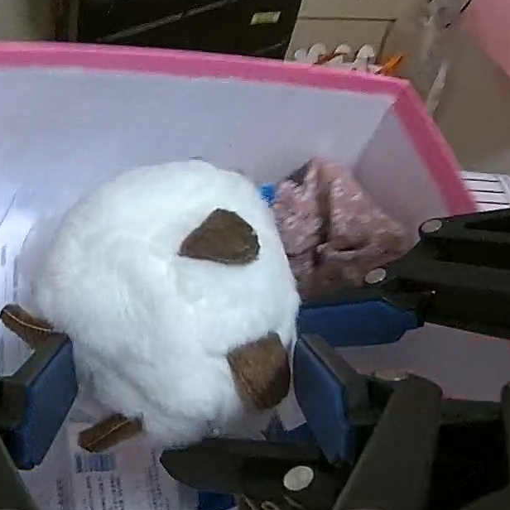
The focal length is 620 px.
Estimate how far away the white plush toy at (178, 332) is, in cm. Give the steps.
True size ≈ 7.1 cm
Edge pixels: (93, 191), (233, 424)
Size in the image = sqrt((233 - 93)^2 + (424 - 191)^2) = 272 px
Distance from the camera = focal length * true size / size in the image = 620 * 7.1 / 272 = 16.2 cm
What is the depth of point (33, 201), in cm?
30.9
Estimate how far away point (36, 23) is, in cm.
102.4
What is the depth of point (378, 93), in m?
0.292
